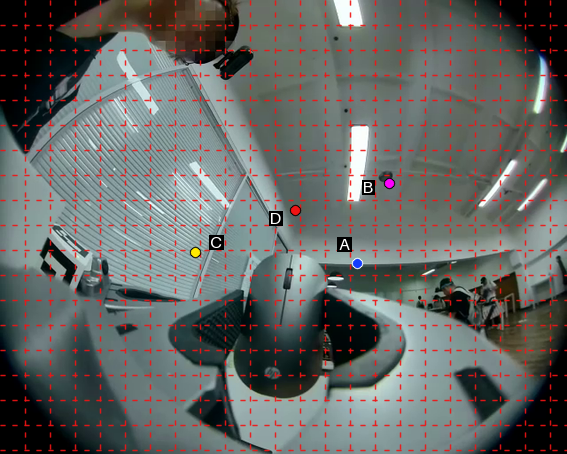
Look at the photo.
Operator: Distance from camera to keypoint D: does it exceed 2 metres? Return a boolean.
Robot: True
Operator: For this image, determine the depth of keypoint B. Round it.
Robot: 2.4 metres from the camera.
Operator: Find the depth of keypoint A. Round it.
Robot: That's 2.6 metres.
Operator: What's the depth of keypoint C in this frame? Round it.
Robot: About 0.8 metres from the camera.
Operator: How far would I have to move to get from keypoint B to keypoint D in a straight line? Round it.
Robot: About 2.3 metres apart.
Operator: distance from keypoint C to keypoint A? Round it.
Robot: ~2.8 metres
